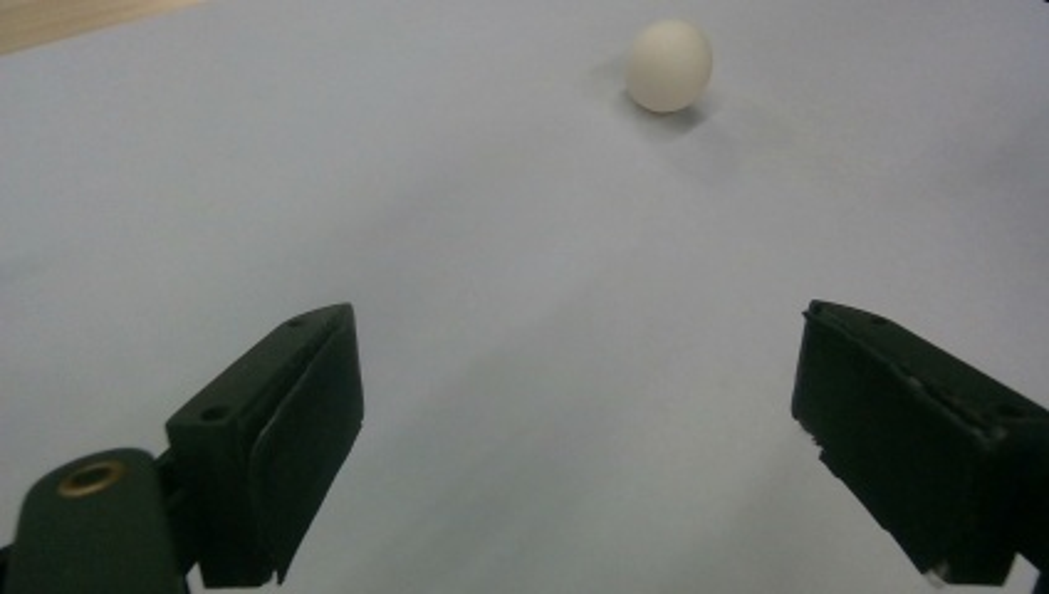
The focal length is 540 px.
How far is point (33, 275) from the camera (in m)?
0.188
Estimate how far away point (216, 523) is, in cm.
6.7
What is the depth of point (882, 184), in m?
0.246
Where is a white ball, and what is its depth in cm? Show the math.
Pixel: (671, 58)
Opposite edges: (629, 66), (711, 66)
Size in the image = 711 - 629 = 82 px
Real size ≈ 3.5 cm
Distance = focal length * real size / size in the image = 540 * 3.5 / 82 = 23.0 cm
